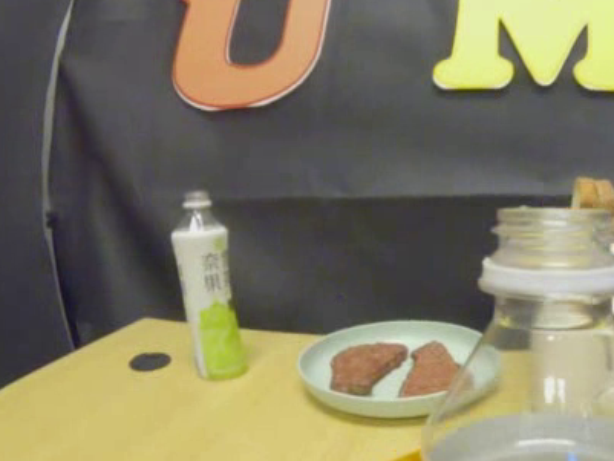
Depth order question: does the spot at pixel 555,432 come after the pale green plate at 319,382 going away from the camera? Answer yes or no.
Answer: no
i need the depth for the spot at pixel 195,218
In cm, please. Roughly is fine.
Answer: about 51 centimeters
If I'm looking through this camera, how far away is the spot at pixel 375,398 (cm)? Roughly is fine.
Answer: about 38 centimeters
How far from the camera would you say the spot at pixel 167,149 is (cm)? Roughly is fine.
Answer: about 79 centimeters
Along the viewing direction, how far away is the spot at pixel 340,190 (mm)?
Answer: about 683 millimeters
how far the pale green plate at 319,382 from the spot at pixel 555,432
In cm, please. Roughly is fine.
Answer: about 39 centimeters
